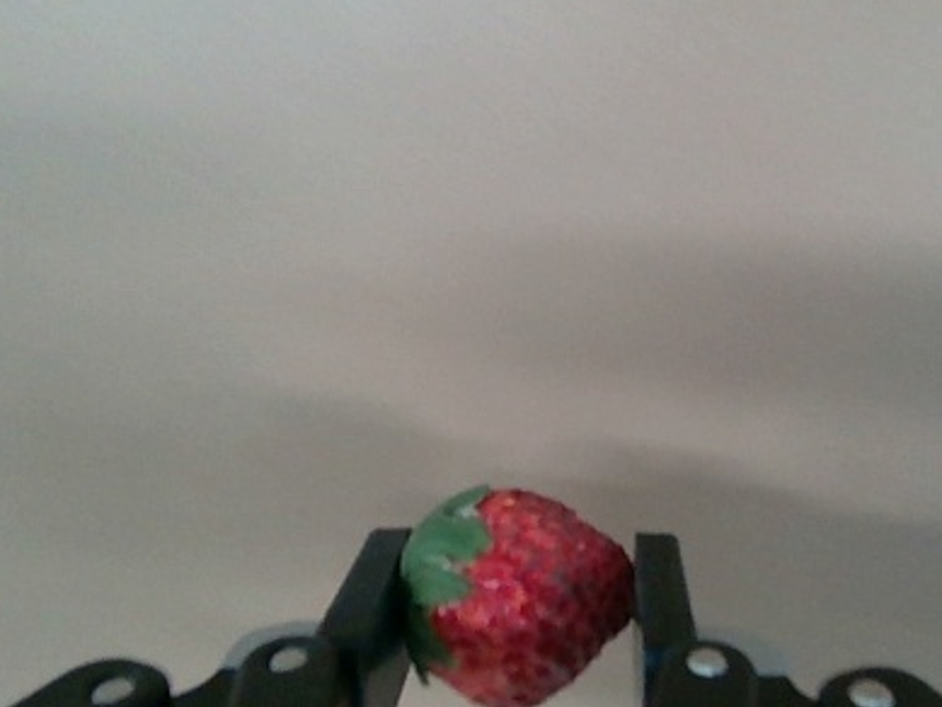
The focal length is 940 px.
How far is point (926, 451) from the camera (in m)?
0.210
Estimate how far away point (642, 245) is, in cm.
20.7
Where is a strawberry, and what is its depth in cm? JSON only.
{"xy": [517, 582], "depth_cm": 13.6}
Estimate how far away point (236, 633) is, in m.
0.226
